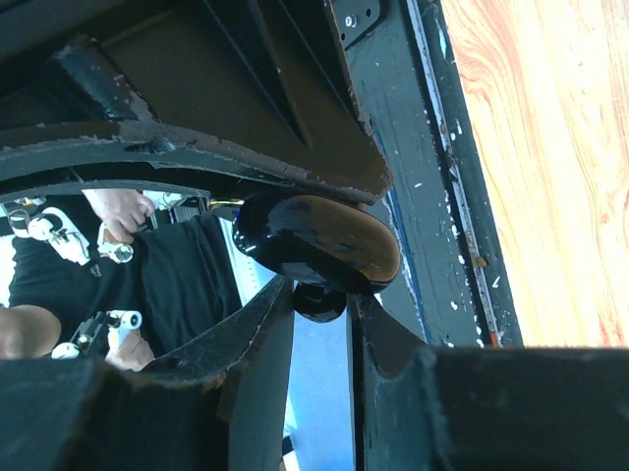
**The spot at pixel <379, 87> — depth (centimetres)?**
36.4 cm

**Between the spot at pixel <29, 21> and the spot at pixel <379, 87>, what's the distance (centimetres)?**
33.0 cm

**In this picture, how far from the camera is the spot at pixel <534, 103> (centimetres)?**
25.1 cm

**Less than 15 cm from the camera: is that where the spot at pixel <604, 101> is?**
no

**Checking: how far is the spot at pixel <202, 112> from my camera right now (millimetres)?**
94 mm

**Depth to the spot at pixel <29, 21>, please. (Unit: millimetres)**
65 mm

